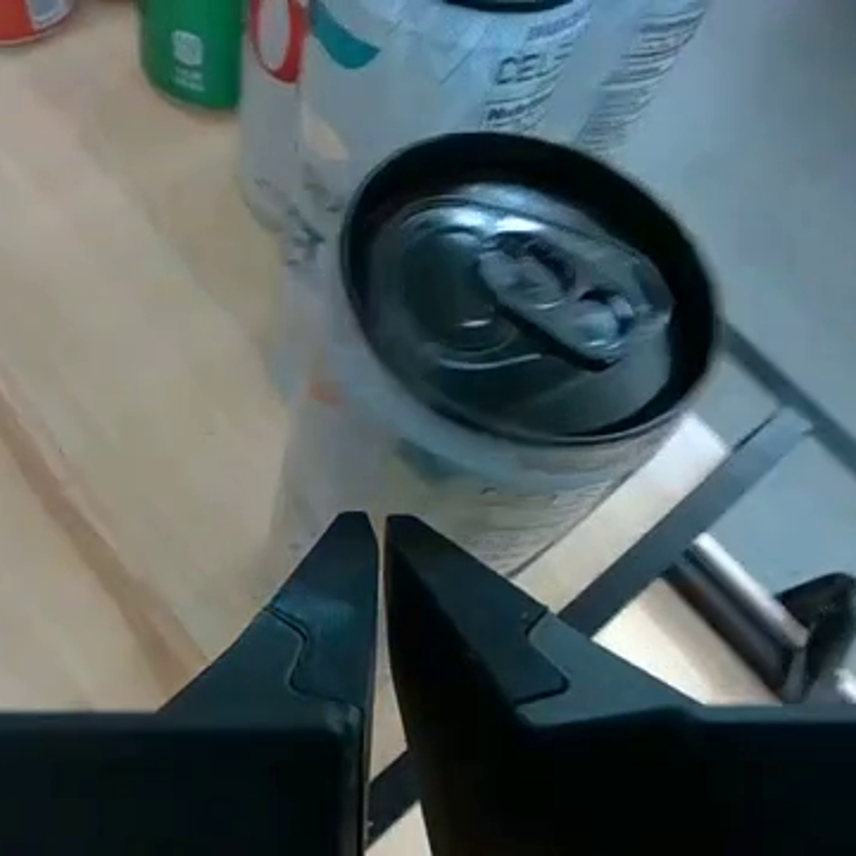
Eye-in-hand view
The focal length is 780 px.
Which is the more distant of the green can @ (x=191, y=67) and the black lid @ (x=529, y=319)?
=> green can
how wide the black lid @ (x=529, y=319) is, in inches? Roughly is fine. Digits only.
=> 2
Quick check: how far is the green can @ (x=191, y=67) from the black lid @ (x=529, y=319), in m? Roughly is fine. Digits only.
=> 0.25
